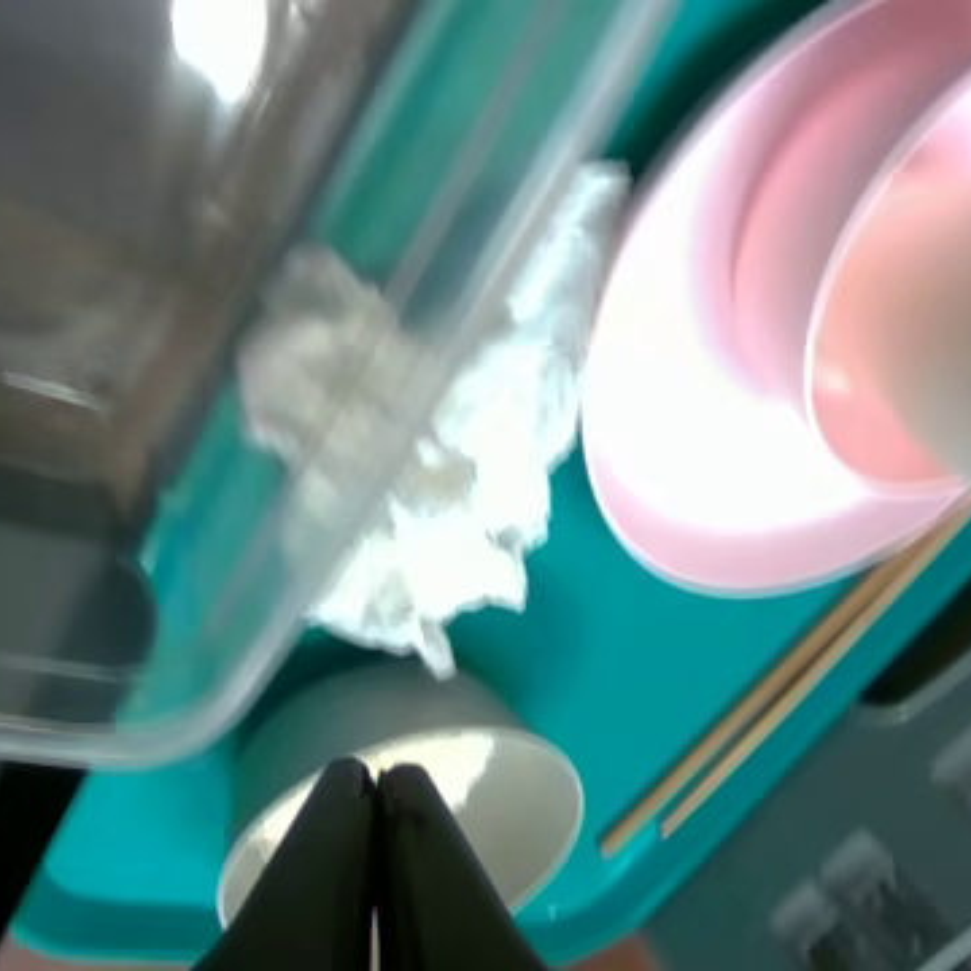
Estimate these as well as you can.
What's the distance to the teal tray at [624, 659] from the camera position?
327 mm
Compute the lateral displacement of the teal tray at [624, 659] from the center of the fingertips.
92 mm right
